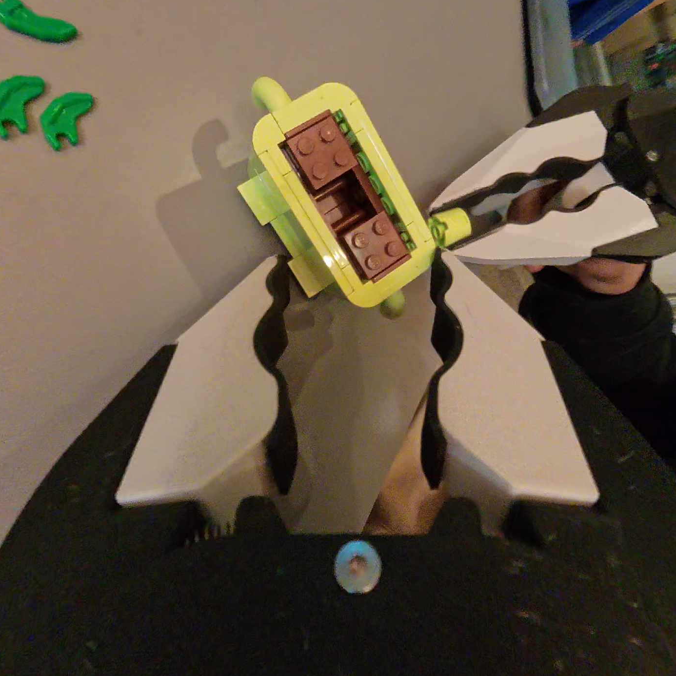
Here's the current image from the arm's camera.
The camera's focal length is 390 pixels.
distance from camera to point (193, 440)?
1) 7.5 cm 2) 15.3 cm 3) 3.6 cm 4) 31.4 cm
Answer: 1
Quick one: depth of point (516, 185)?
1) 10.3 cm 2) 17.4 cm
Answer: 2
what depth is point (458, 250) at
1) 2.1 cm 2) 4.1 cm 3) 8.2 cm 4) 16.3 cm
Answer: 4
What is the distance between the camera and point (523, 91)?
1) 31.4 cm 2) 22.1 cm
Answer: 1
